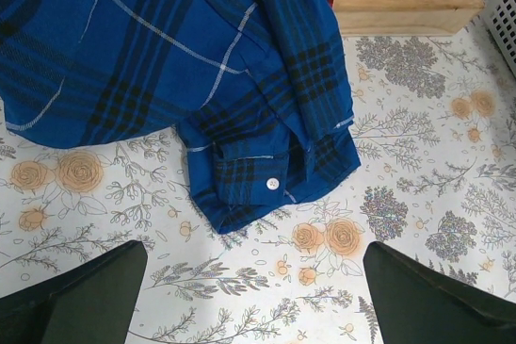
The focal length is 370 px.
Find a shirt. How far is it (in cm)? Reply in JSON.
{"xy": [94, 58], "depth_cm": 21.9}
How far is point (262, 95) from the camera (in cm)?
29.5
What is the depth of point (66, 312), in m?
0.09
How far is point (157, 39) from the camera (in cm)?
25.4
